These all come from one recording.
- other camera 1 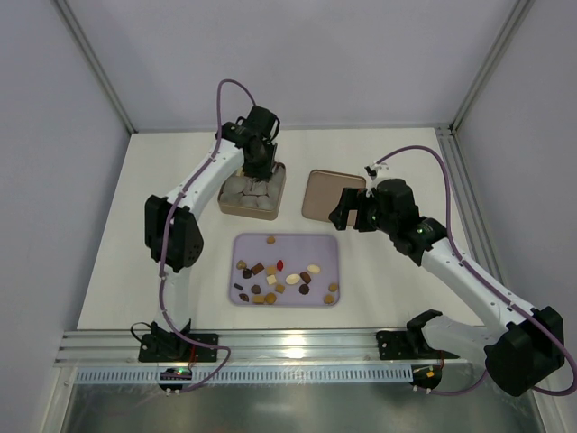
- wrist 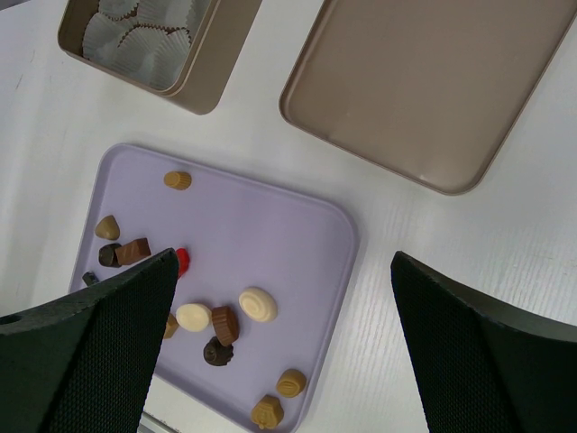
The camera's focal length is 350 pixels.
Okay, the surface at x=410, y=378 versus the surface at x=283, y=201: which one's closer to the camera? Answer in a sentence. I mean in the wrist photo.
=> The closer one is the surface at x=410, y=378.
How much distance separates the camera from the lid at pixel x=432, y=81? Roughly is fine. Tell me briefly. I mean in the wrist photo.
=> 11 inches from the camera.
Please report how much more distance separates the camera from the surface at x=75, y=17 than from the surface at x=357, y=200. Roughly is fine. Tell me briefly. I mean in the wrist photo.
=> Close to 3 inches.
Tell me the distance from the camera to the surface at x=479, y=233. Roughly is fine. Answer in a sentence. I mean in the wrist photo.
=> The camera is 11 inches from the surface at x=479, y=233.
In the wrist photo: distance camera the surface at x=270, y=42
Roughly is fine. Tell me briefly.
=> Around 13 inches.
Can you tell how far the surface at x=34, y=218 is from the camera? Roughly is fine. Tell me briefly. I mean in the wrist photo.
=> Close to 18 inches.
